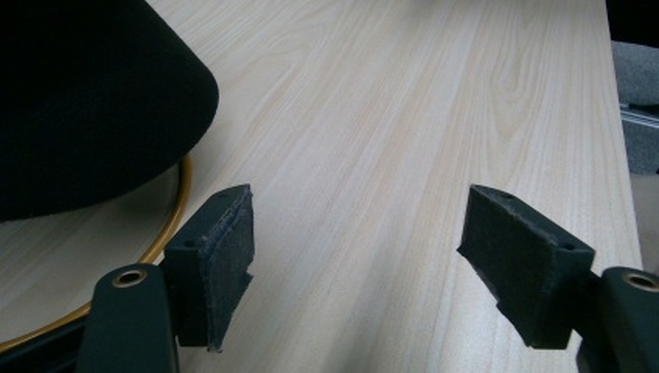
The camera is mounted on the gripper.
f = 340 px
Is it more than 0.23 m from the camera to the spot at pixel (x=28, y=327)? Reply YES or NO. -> NO
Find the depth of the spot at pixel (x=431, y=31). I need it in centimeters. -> That's 28.9 cm.
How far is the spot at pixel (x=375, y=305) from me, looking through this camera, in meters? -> 0.152 m from the camera.
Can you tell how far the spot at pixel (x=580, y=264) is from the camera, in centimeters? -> 7.0 cm.
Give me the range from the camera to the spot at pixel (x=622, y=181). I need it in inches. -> 7.6 in.
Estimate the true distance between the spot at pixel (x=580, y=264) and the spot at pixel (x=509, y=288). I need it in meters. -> ~0.019 m
